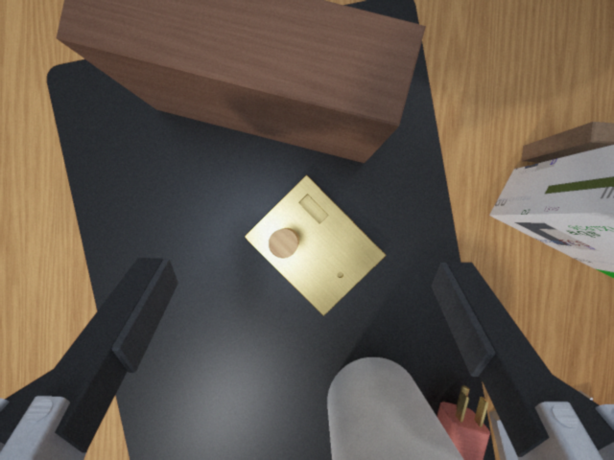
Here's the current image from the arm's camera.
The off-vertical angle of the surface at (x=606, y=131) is 90 deg.
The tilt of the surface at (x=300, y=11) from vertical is 90 deg.
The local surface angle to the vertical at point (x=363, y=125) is 0 deg.
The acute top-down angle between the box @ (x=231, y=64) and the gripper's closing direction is 14 deg.
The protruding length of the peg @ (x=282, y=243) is 2.2 centimeters.
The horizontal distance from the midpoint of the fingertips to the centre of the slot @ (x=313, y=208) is 2.7 centimeters.
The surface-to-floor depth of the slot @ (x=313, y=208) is 0.9 centimeters.
